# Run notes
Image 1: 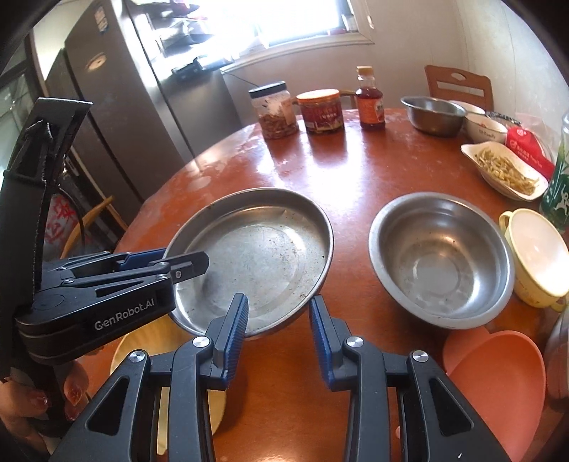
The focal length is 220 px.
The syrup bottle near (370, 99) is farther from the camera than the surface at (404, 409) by 0.308 m.
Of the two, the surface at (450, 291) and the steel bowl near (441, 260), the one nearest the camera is the surface at (450, 291).
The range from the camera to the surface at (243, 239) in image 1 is 0.185 m.
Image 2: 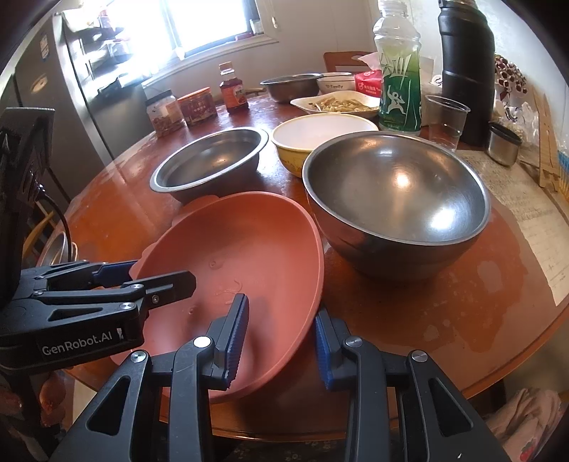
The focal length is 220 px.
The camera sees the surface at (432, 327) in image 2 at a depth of 0.104 m.
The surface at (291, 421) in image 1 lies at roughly 0.129 m from the camera.
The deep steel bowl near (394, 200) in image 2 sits 0.141 m from the camera.
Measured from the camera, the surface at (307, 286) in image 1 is 0.143 m away.
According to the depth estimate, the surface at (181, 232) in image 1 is 0.177 m from the camera.
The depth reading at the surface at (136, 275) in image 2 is 0.139 m.
